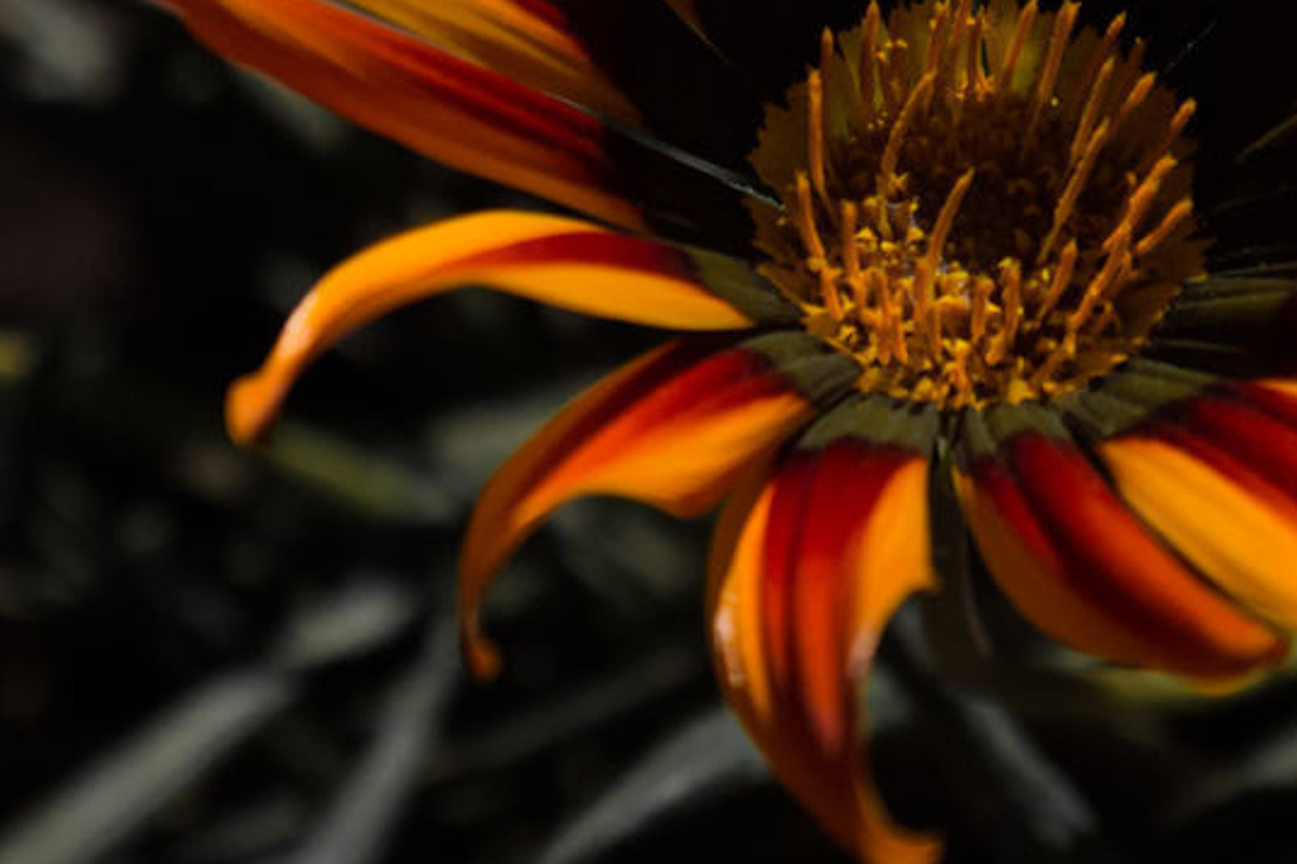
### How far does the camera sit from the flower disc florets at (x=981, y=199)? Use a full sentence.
Along the camera's viewing axis, the flower disc florets at (x=981, y=199) is 116 millimetres out.

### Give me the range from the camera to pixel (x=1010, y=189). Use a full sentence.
From where the picture was taken, pixel (x=1010, y=189) is about 116 millimetres away.

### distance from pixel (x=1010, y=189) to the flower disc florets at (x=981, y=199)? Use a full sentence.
The real-world distance between pixel (x=1010, y=189) and the flower disc florets at (x=981, y=199) is approximately 1 millimetre.

